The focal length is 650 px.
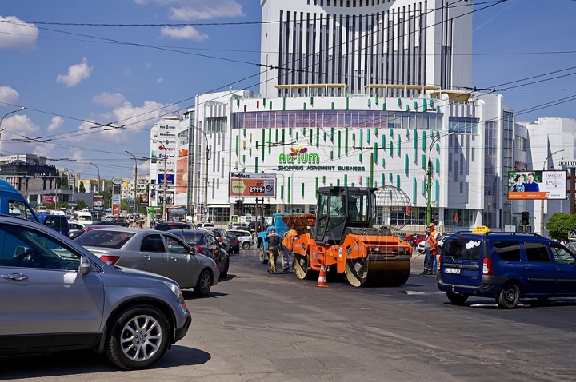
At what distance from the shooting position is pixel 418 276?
83.1ft

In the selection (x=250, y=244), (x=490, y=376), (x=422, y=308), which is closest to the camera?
(x=490, y=376)

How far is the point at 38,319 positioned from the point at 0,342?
39 centimetres

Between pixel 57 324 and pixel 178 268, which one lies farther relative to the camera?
pixel 178 268

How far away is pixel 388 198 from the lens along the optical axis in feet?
73.6

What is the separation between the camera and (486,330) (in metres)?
11.3

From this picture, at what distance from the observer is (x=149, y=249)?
13805 mm

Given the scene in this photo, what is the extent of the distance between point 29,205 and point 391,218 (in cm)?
1144

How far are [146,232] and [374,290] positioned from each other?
748 centimetres

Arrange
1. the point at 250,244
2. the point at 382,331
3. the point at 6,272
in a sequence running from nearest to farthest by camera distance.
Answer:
the point at 6,272
the point at 382,331
the point at 250,244

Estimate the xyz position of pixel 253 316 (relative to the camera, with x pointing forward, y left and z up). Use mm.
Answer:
(12141, 650, -2339)

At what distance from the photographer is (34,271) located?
6383 mm

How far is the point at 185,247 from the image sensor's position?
1483cm

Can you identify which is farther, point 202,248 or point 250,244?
point 250,244

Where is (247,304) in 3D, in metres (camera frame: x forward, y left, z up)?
(14.06, 0.87, -2.45)

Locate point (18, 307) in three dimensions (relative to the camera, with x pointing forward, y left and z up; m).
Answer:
(6.20, 2.57, -1.11)

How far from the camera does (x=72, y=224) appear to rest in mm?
47312

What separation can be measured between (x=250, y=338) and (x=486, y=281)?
6887mm

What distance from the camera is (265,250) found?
101ft

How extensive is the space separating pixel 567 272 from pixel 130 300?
11784 mm

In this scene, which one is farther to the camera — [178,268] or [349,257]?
[349,257]

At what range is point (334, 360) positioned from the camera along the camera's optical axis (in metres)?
8.11

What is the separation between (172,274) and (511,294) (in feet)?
25.0
